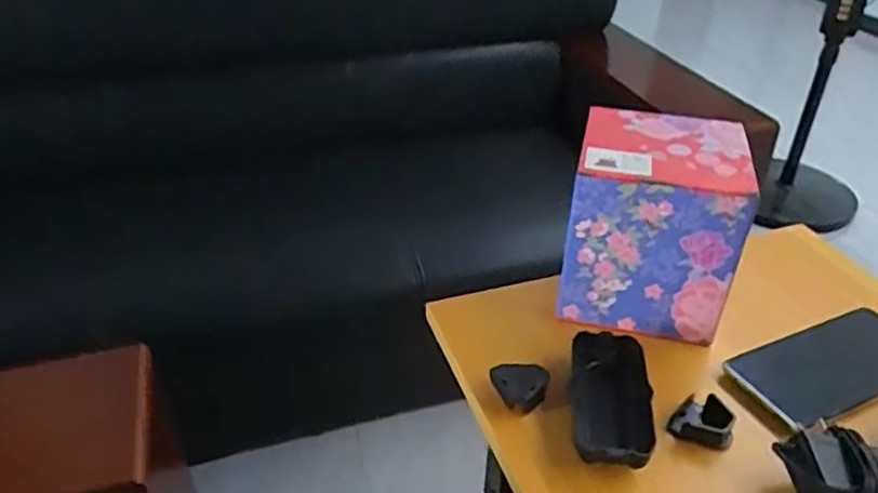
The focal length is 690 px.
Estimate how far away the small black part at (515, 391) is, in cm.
49.2
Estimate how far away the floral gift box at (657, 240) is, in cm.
56.1
